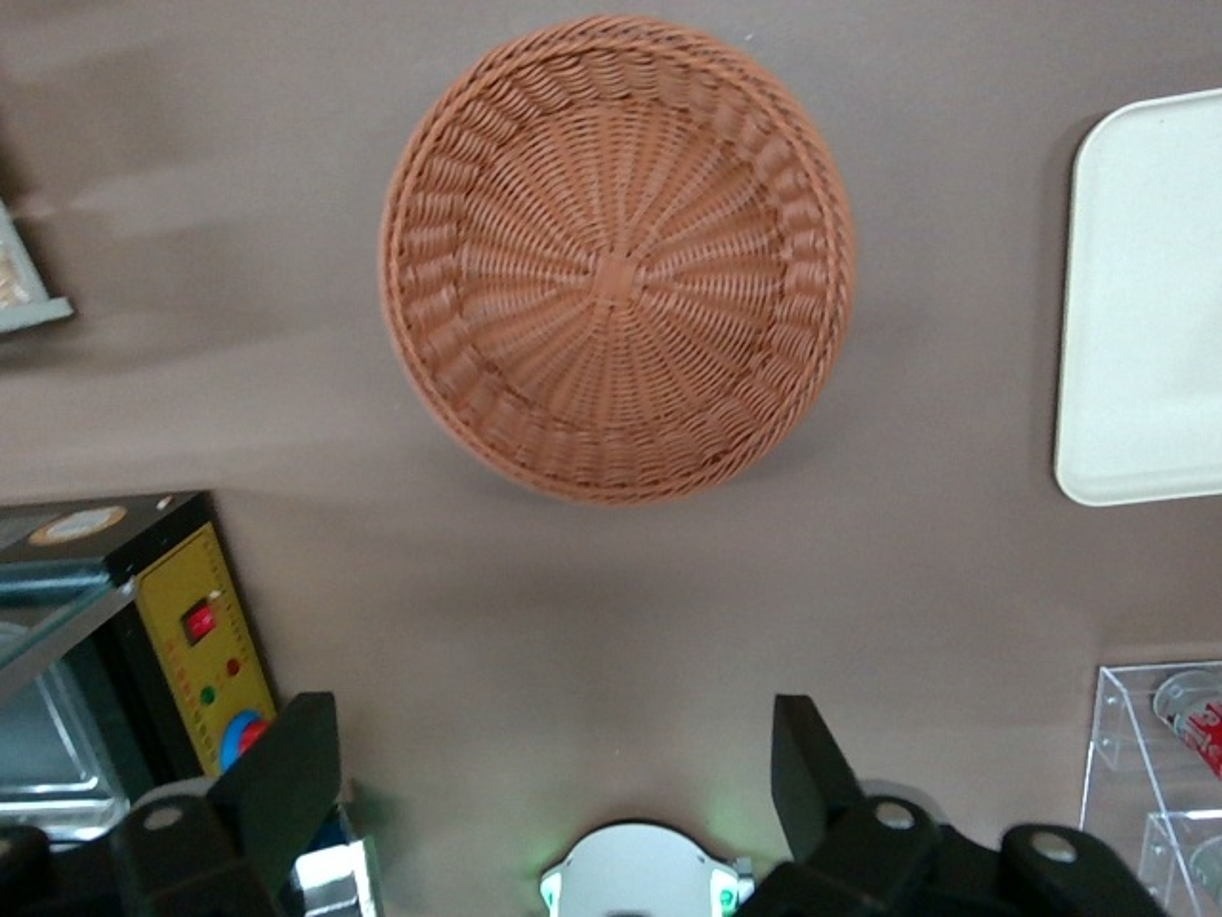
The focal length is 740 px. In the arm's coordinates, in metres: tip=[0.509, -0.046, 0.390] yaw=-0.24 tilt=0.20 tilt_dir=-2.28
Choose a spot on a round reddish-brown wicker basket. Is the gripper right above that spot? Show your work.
Round reddish-brown wicker basket: at (617, 228)
Where the gripper would land: (642, 363)
Offset right in the picture ≈ -0.016 m
Offset up in the picture ≈ 0.090 m
Picture right, in the arm's axes = (cos(yaw), sin(yaw)) = (cos(-0.24), sin(-0.24)) = (0.971, -0.238)
Picture up, in the arm's axes = (-sin(yaw), cos(yaw)) = (0.238, 0.971)
Move = offset right × picture right + offset up × picture up = -0.016 × (0.971, -0.238) + 0.090 × (0.238, 0.971) = (0.006, 0.091) m
Goal = tip + move = (0.509, -0.046) + (0.006, 0.091) = (0.515, 0.045) m
Length of the move = √(0.006² + 0.091²) = 0.091 m
Lined up (within 0.02 m)? 0.091 ≥ 0.02, so no
